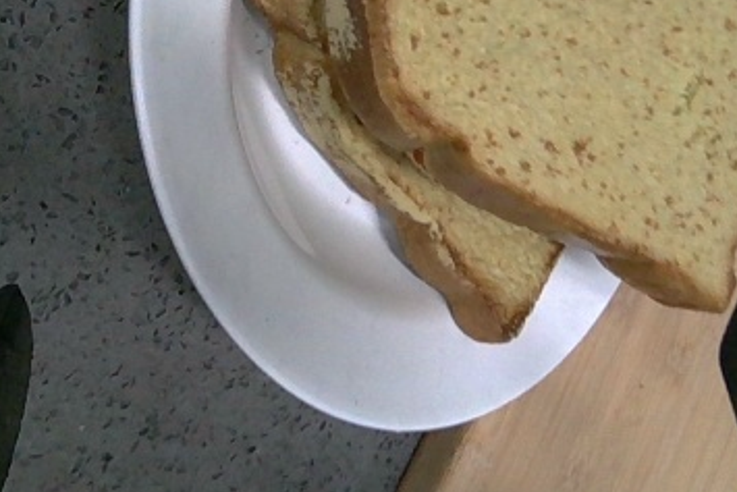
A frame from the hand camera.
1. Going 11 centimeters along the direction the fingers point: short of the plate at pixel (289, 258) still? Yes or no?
No
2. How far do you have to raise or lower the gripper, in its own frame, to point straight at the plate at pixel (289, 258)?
You'd move 34 millimeters down.
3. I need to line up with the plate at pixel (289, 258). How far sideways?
It's 12 millimeters left.
